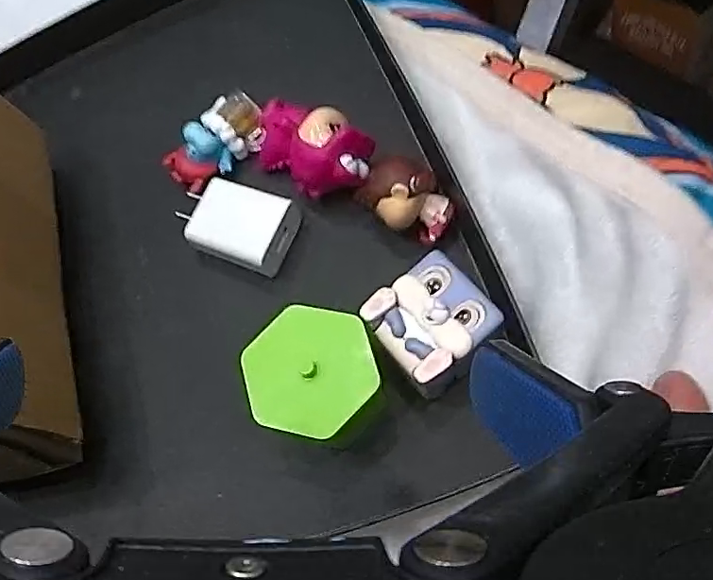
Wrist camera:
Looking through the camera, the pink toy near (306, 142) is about 339 millimeters away.
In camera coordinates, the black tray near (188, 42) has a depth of 421 millimeters.
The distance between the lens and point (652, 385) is 283 millimeters.
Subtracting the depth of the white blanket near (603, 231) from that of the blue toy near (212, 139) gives 52 millimeters.
